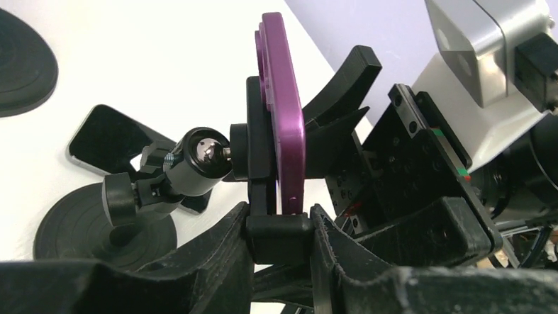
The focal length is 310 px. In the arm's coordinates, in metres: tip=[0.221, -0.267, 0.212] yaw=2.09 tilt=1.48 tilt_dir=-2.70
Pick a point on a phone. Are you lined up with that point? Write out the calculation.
Phone: pixel (109, 141)
Spot straight below the gripper: (142, 280)
Gap right in the picture: about -0.067 m
Gap up in the picture: about 0.122 m
Picture right, in the arm's axes = (cos(yaw), sin(yaw)) = (cos(2.09), sin(2.09)) = (-0.496, 0.868)
Picture up, in the arm's axes = (-sin(yaw), cos(yaw)) = (-0.868, -0.496)
Move = gap right * picture right + gap up * picture up = -0.067 * (-0.496, 0.868) + 0.122 * (-0.868, -0.496) = (-0.073, -0.119) m
Target = tip + move = (0.221, -0.267) + (-0.073, -0.119) = (0.148, -0.386) m
Length of the move = sqrt((-0.073)^2 + (-0.119)^2) = 0.140 m
Lined up (within 0.02 m)? 0.140 >= 0.02, so no
